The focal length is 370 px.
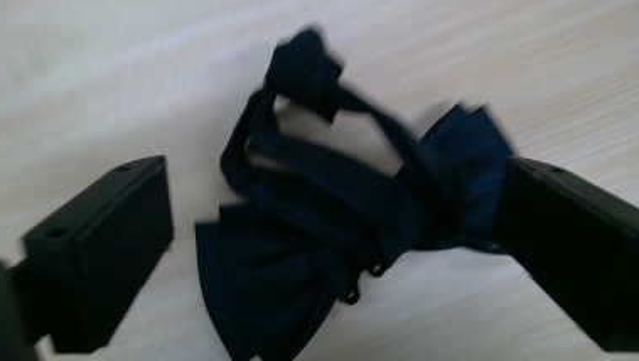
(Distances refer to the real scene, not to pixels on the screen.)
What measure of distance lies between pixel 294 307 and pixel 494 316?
75 mm

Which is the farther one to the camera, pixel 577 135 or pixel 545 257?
pixel 577 135

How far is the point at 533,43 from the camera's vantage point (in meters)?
0.141

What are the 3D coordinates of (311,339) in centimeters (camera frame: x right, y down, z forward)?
(-0.3, 5.6, 13.0)

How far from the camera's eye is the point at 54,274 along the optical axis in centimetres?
6.0

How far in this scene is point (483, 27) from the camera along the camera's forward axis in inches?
5.46

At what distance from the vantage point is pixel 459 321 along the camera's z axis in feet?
0.446

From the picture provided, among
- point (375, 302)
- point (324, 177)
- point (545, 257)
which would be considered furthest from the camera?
point (375, 302)

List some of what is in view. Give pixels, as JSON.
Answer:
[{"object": "dark bow tie", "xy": [349, 215]}]

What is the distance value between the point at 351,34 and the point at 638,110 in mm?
117

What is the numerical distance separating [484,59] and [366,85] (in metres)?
0.047

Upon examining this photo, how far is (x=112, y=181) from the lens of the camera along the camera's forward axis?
7.9cm

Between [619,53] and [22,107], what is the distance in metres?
0.222

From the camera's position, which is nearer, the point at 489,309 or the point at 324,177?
the point at 324,177

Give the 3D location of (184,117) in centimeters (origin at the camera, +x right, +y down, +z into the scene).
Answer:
(-4.7, -2.2, 12.7)

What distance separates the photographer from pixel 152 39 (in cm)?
12.6

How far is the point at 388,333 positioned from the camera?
0.437ft

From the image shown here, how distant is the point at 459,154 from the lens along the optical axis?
0.386 feet
